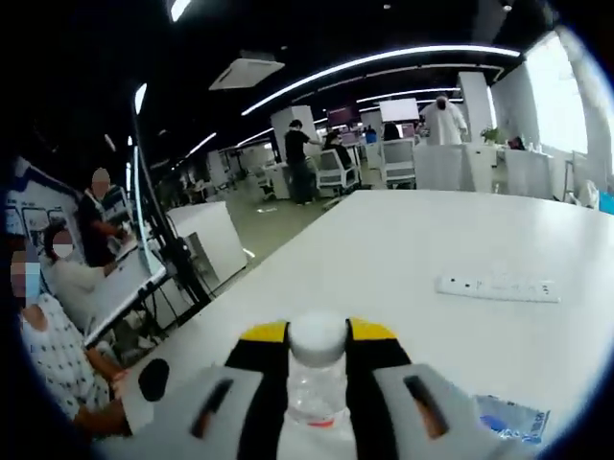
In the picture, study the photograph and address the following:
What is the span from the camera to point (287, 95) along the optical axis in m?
4.62

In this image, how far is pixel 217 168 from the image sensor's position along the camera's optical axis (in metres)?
5.14

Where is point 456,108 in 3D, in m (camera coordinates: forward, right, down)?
(1.514, 1.567, -1.388)

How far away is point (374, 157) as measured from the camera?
4522mm

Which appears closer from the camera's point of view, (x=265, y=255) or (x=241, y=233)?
(x=265, y=255)

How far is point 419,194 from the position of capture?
29.77 inches

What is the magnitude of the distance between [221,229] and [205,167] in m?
4.65

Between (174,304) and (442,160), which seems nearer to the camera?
(442,160)

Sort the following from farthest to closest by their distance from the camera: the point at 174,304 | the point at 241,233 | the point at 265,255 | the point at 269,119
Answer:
the point at 269,119 > the point at 241,233 > the point at 265,255 > the point at 174,304

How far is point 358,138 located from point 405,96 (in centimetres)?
280.0

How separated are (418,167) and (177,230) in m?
1.95

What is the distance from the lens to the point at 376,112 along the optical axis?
169.12 inches

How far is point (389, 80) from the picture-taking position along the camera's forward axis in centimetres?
393.2

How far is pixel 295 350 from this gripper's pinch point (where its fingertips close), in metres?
0.04

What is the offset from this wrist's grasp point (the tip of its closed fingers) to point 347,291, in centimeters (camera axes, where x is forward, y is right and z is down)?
(24.8, 5.1, 5.9)

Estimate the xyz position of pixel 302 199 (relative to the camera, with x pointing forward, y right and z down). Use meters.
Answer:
(3.615, -0.238, -0.599)

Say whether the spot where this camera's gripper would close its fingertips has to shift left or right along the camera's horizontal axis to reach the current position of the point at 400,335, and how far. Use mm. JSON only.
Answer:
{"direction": "right", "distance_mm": 116}

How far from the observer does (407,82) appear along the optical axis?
3841 mm

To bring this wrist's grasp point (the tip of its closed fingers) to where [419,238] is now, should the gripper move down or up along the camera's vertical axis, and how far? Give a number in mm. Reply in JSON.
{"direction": "up", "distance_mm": 41}

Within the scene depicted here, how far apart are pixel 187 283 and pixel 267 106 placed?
596.7cm

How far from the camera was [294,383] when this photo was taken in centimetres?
22.1

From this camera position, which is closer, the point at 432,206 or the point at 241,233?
the point at 432,206

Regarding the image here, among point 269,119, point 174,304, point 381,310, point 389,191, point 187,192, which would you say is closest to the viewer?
point 381,310

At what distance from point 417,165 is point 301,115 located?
5113mm

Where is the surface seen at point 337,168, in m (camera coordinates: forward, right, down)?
(2.622, 0.289, -0.876)

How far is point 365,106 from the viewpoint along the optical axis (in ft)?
15.17

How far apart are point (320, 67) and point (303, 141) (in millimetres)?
1809
